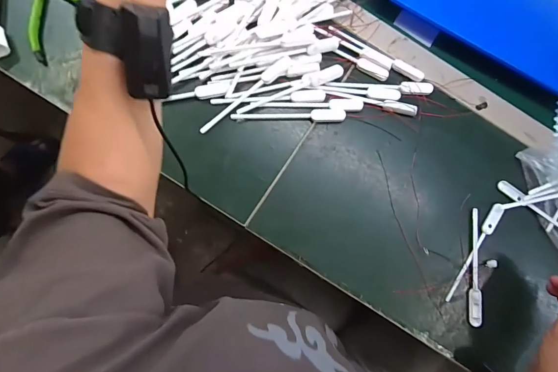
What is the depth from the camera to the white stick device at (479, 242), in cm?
45.5
